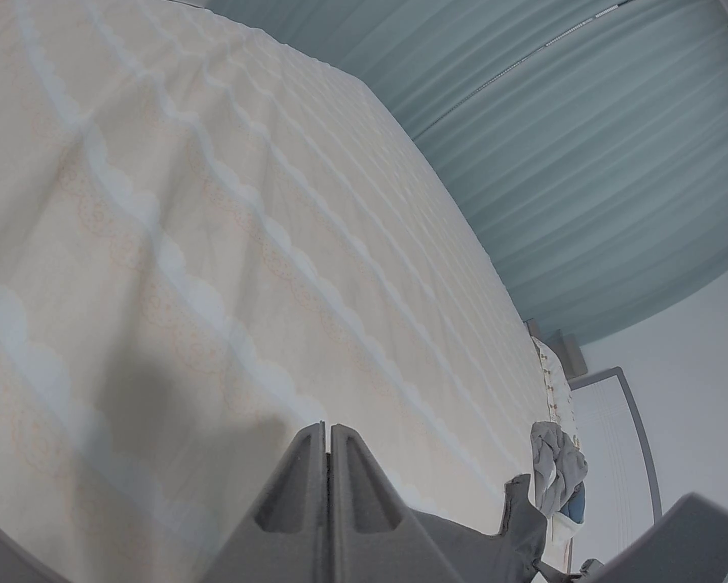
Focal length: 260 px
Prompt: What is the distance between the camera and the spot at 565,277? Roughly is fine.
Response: about 132 cm

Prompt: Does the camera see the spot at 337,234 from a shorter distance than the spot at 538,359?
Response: yes

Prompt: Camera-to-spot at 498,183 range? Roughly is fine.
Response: about 120 cm

